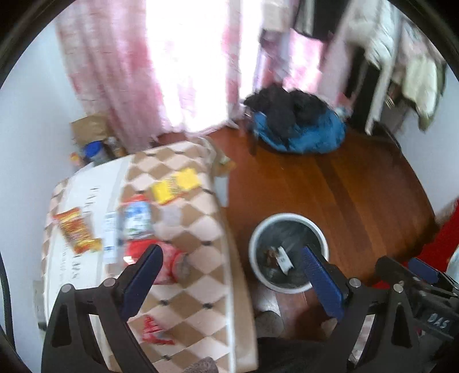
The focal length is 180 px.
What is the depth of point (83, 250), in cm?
29.5
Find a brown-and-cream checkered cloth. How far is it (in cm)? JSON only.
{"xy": [198, 290], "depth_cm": 28.1}
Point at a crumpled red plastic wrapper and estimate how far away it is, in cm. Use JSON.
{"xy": [172, 264], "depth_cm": 26.4}
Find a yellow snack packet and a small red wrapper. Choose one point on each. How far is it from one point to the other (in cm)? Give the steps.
Yellow snack packet: at (176, 185), depth ≈ 38.4 cm
Small red wrapper: at (155, 330), depth ≈ 23.3 cm
Difference across the image ≈ 27.5 cm
Depth difference = 38.4 - 23.3 = 15.1 cm
Straight-line distance = √(difference across the image² + depth difference²) = √(27.5² + 15.1²) = 31.4 cm
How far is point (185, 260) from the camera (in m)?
0.301
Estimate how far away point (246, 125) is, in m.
1.168
